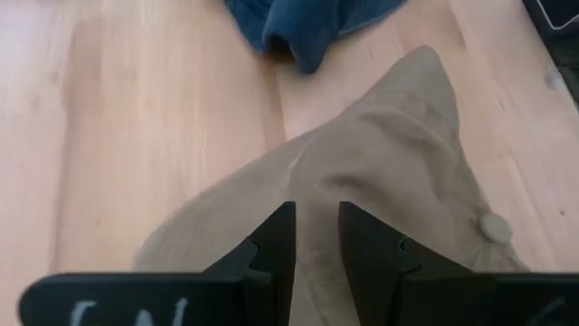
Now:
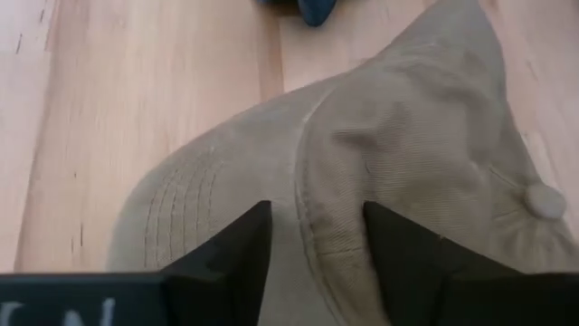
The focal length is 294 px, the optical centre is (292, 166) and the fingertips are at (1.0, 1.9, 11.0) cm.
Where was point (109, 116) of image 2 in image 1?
[126, 166]
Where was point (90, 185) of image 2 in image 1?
[112, 230]
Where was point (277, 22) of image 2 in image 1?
[274, 70]
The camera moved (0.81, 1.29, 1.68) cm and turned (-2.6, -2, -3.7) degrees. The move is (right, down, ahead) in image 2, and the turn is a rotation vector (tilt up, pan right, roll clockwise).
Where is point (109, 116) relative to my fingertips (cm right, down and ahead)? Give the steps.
Match in image 1: (126, 166)
Lens distortion: small
Corrected for the turn = (126, 166) rotated by (2.6, 2, 3.7) degrees = (140, 143)
Shift in x = 140 - 109 = 31 px
Pixels from centre = 140 - 292 = -152 px
Depth = (focal length * move right - pixels from centre * move ahead) / shift = (294 * 0.81 - (-152) * 1.68) / 31 = (238.14 - (-255.36)) / 31 = 493.5 / 31 = 15.9 cm
Right of the camera = (x - centre x) * depth / focal length = (109 - 292) * 15.9 / 294 = -9.9 cm
Down from the camera = (y - centre y) * depth / focal length = (116 - 166) * 15.9 / 294 = -2.7 cm
From the fingertips = (right, down, depth) - fingertips = (-9.9, -2.7, 15.9) - (1.0, 1.9, 11.0) = (-10.9, -4.6, 4.9) cm
Would closing now pinch that exact spot? no
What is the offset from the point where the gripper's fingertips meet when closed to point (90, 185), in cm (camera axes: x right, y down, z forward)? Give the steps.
Match in image 1: (112, 230)
Lens distortion: small
Corrected for the turn = (112, 230) rotated by (2.6, 2, 3.7) degrees = (124, 204)
Shift in x = 124 - 90 = 34 px
Pixels from centre = 124 - 292 = -168 px
Depth = (focal length * move right - pixels from centre * move ahead) / shift = (294 * 0.81 - (-168) * 1.68) / 34 = (238.14 - (-282.24)) / 34 = 520.38 / 34 = 15.3 cm
Right of the camera: about -10.7 cm
Down from the camera: about 1.0 cm
From the fingertips = (right, down, depth) - fingertips = (-10.7, 1.0, 15.3) - (1.0, 1.9, 11.0) = (-11.7, -0.9, 4.3) cm
Would closing now pinch that exact spot? no
